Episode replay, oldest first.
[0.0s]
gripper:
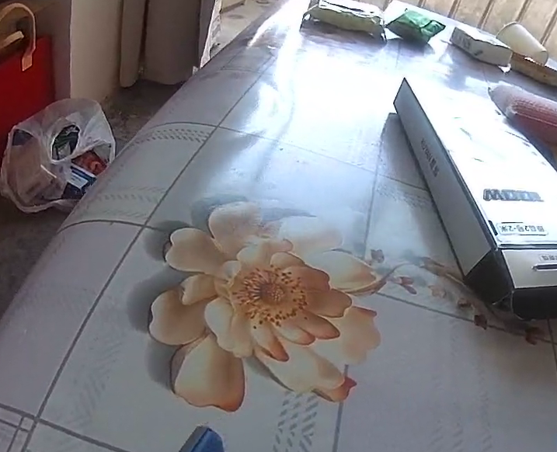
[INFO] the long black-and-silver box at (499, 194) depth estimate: 9.4 in
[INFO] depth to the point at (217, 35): 64.5 in
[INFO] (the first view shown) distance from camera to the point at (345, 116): 13.1 in
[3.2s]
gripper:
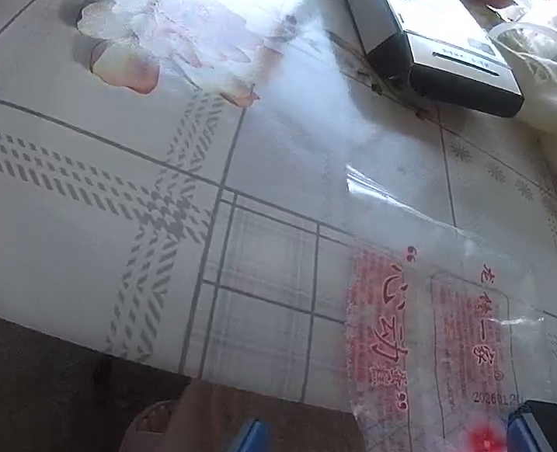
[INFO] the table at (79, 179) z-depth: 5.1 in
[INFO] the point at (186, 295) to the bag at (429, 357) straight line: 3.3 in
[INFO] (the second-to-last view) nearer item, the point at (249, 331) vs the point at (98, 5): the point at (249, 331)
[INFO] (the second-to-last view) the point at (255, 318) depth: 7.3 in
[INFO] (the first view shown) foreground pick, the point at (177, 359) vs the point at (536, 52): the point at (177, 359)
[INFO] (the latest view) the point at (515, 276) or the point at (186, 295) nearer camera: the point at (186, 295)
